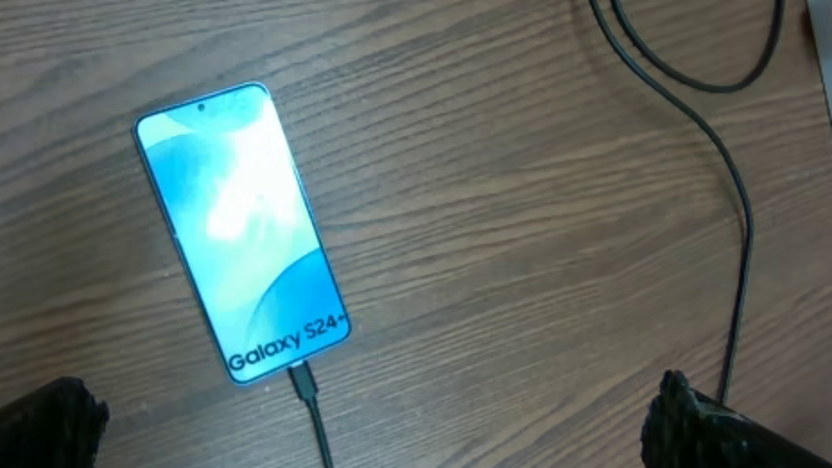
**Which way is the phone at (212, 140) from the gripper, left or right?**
left

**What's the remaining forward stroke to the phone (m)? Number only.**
0.23

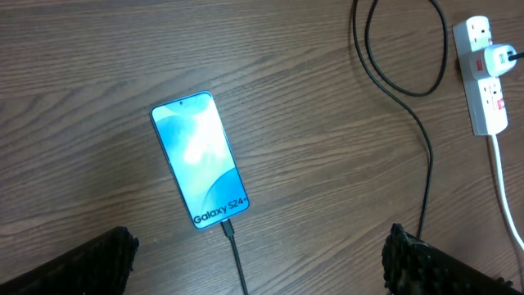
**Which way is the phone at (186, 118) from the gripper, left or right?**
left

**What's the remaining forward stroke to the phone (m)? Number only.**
0.23

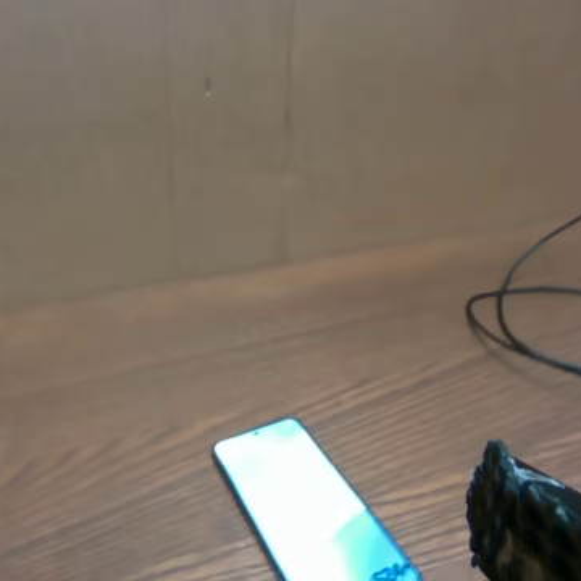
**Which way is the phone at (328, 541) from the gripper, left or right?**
right

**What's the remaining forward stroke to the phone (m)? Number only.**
0.16

